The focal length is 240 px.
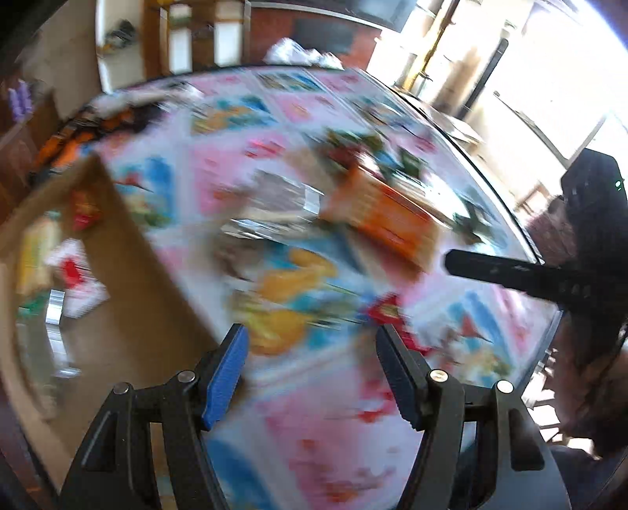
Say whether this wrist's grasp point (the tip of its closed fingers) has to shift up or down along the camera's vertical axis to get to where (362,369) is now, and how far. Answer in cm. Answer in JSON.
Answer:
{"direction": "down", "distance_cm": 4.9}

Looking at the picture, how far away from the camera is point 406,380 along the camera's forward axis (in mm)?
71

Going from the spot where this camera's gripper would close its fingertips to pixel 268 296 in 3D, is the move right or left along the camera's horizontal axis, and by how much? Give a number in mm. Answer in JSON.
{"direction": "left", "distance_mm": 35}

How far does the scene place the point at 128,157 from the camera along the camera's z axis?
8.80 inches

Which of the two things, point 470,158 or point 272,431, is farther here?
point 470,158

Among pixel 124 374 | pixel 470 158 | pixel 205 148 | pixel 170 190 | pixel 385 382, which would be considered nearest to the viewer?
pixel 124 374

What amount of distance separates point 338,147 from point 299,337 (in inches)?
8.64

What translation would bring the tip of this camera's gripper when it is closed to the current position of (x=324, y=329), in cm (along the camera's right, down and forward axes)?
(0.9, 1.6, 5.4)

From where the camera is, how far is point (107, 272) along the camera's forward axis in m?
0.150

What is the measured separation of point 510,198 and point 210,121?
303.8cm

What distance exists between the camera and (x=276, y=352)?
0.552ft

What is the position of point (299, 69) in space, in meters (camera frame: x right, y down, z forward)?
(-0.035, -0.500, 0.470)

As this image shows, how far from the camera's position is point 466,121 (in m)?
2.038

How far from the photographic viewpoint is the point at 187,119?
0.279 metres

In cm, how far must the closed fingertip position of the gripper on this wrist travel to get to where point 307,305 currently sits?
6.1

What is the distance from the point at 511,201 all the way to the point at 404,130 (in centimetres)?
269.5

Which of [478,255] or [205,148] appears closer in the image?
[478,255]

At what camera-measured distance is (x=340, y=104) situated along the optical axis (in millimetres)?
389

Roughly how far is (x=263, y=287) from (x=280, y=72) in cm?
52.9

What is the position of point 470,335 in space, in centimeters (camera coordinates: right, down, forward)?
(17.1, 7.7, 21.3)

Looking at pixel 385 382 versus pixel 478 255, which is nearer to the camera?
pixel 478 255

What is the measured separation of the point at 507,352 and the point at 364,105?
49.7 cm

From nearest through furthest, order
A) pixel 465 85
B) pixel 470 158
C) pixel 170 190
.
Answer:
pixel 170 190 → pixel 470 158 → pixel 465 85

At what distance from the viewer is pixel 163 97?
259mm

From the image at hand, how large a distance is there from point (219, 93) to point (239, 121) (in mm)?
127

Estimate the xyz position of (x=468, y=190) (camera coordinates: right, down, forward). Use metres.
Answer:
(0.271, -0.127, 0.342)

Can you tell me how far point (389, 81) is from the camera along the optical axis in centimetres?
172.5
